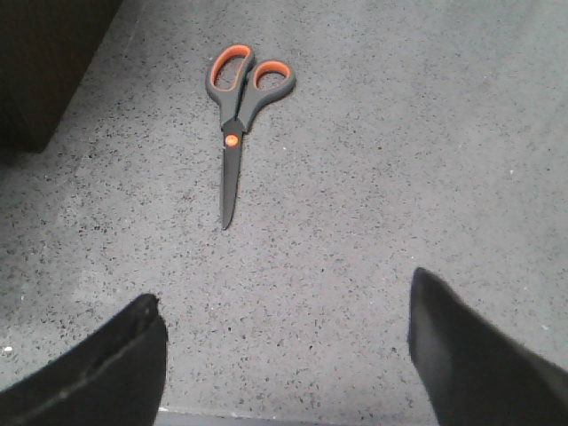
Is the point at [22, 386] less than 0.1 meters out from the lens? Yes
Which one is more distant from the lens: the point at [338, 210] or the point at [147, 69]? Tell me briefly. Probably the point at [147, 69].
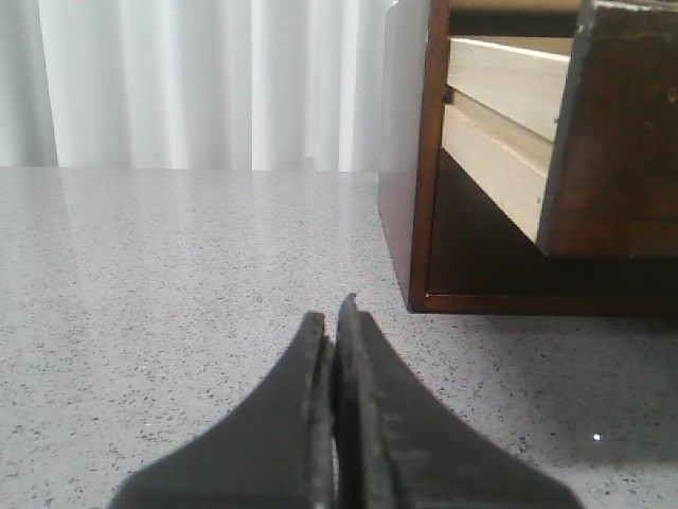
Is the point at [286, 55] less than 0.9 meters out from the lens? Yes
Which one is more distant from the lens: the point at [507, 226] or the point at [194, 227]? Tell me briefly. Probably the point at [194, 227].
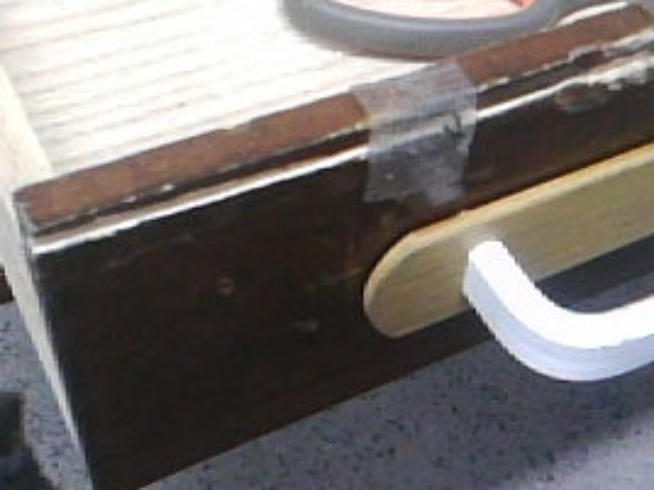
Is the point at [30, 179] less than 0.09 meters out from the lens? No
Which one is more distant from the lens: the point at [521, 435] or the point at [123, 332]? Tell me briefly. Probably the point at [521, 435].
